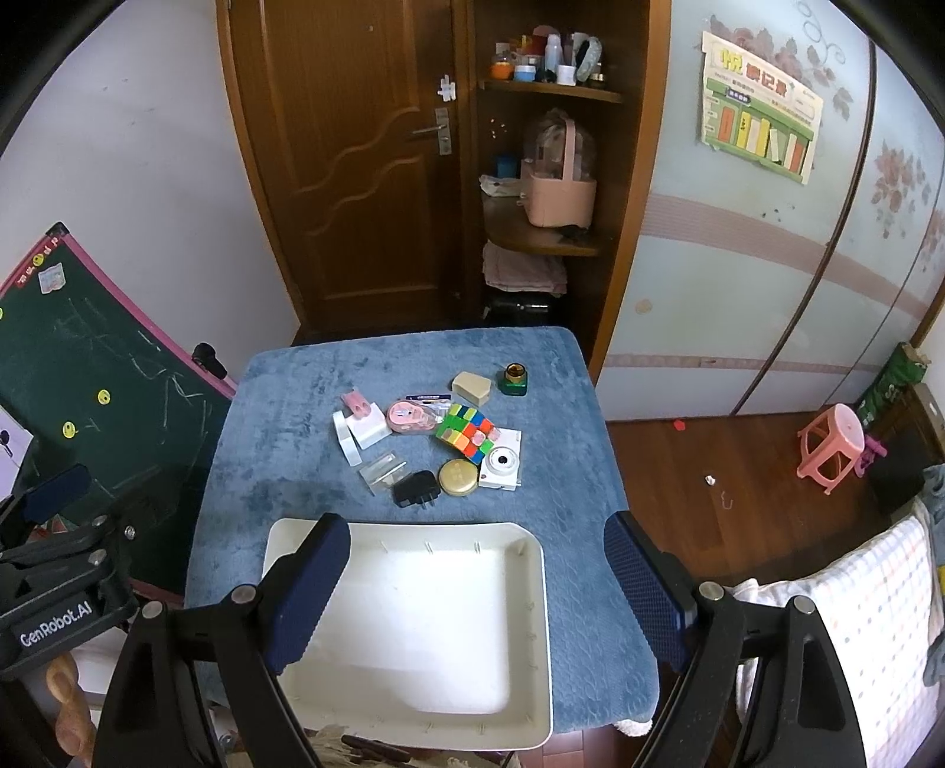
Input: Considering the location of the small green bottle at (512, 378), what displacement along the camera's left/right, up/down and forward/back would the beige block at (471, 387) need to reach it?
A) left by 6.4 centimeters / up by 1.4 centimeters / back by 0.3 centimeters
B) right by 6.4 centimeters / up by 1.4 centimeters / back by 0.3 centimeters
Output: B
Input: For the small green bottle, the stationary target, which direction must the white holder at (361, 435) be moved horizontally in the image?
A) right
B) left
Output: A
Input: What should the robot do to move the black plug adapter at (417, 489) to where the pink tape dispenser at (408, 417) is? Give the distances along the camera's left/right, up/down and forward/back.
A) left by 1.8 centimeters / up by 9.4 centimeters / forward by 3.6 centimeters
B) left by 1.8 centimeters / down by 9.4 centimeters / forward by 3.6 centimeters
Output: A
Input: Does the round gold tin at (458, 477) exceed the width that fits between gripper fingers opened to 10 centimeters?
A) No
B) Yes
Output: A
